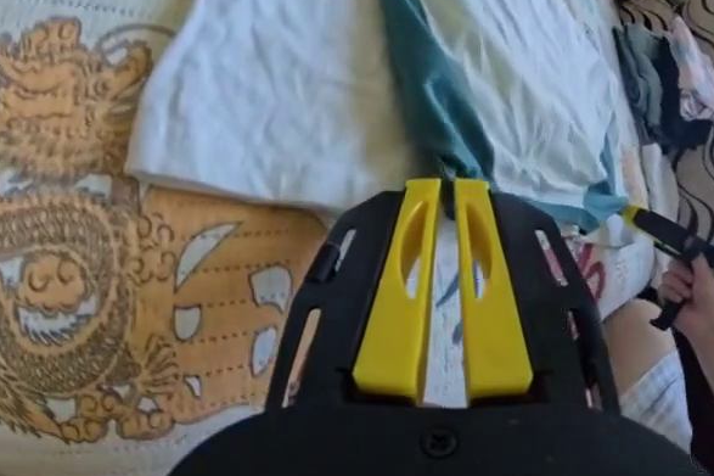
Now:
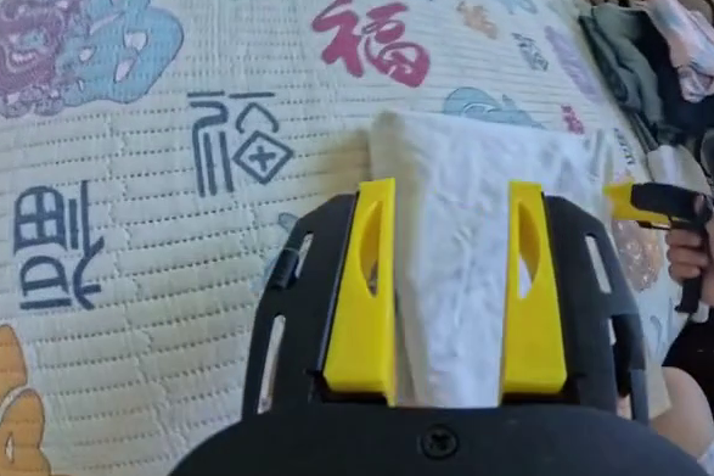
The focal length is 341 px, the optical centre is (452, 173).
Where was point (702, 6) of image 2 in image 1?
[710, 51]
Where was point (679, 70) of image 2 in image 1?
[682, 91]
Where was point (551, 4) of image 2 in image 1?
[599, 10]
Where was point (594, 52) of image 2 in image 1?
[620, 58]
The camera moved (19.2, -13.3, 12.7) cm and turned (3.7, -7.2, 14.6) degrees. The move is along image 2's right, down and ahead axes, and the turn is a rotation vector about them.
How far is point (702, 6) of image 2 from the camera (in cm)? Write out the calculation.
Same point in image 1: (710, 51)
Lens distortion: too large to triangulate
Depth ≈ 90.9 cm
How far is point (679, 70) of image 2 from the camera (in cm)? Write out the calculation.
Same point in image 1: (682, 91)
Lens distortion: too large to triangulate
Depth ≈ 72.0 cm
